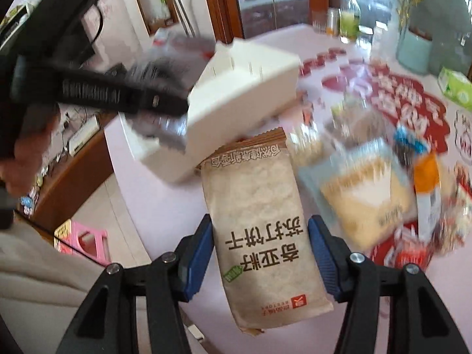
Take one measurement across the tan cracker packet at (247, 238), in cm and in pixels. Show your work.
True size ≈ 5.4 cm
Edge pixels: (215, 248), (306, 221)
Size in the image = √((306 - 215)² + (248 - 221)²) = 95 px
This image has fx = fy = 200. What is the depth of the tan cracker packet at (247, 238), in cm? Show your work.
Distance = focal length × true size / size in the image = 200 × 5.4 / 95 = 11.4 cm
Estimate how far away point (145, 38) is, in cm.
114.0
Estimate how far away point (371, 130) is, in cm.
26.1
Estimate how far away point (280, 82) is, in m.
0.309
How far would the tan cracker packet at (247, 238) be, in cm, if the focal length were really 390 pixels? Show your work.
Distance = focal length × true size / size in the image = 390 × 5.4 / 95 = 22.2 cm
